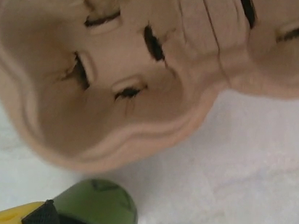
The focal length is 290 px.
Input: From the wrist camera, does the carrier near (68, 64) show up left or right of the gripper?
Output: Left
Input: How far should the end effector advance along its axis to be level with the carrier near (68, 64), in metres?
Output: 0.09 metres
